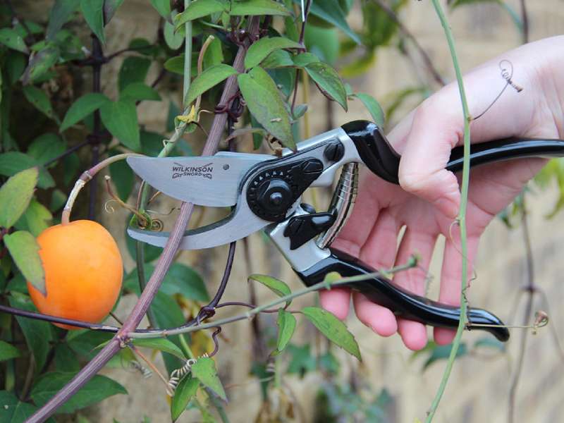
> Could you tell me whether the orange fruit at column 78, row 272 would fit into a gap 100 mm wide? Return JSON.
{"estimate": true}
> The stainless steel blade at column 197, row 176 width? Answer in millimetres. Return JSON.
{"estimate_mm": 23}
> If you measured the longest edge of the green vine stem at column 273, row 304 and of the stainless steel blade at column 197, row 176, which would be greater? Return JSON.
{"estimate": "green vine stem"}
> In the real world, how long is the black plastic grip at column 400, row 297? Answer in millimetres. Return JSON.
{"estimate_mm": 121}
